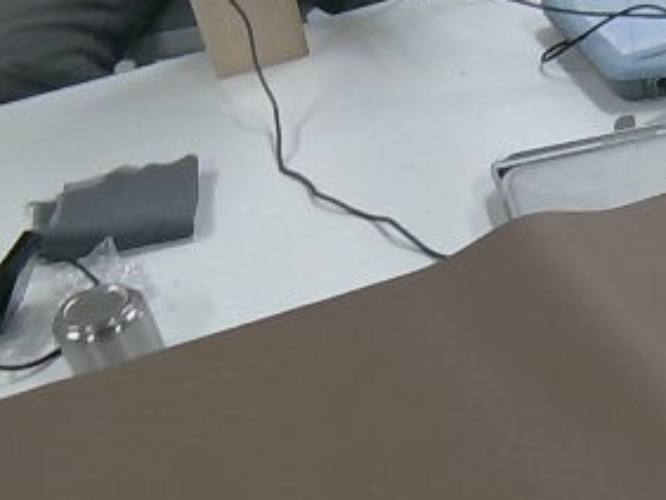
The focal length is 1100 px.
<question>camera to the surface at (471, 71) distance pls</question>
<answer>99.3 centimeters</answer>
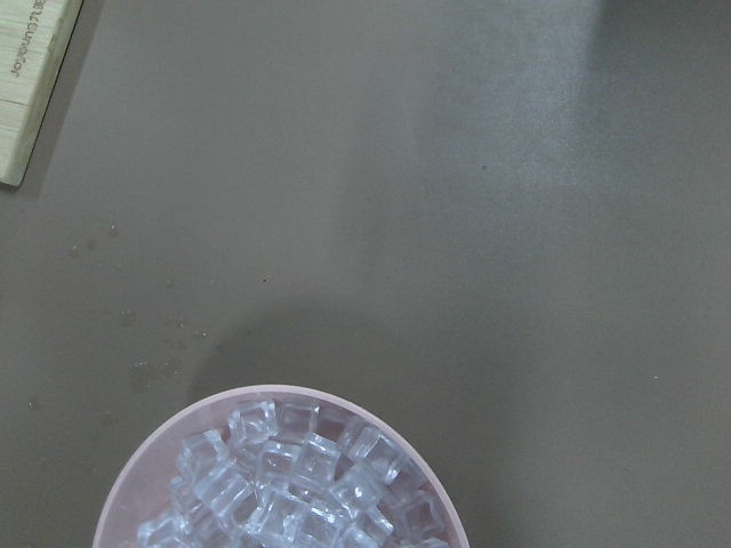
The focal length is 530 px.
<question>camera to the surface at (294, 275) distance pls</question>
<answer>37.9 centimeters</answer>
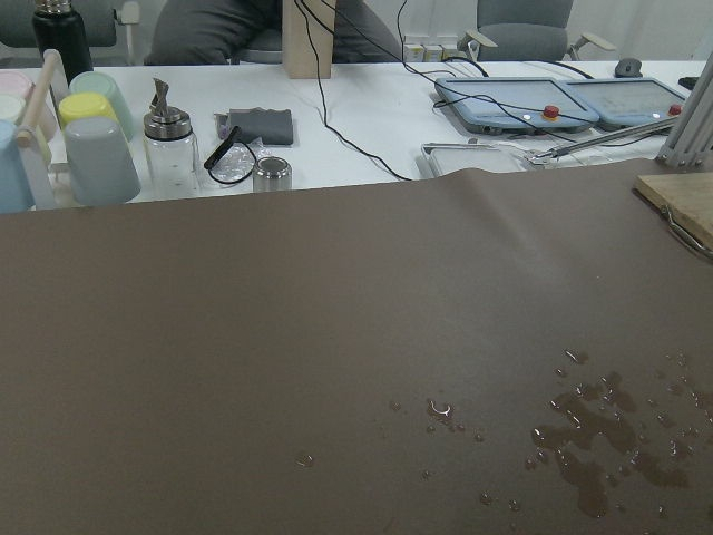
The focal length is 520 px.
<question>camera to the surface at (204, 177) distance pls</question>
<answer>78.1 centimeters</answer>
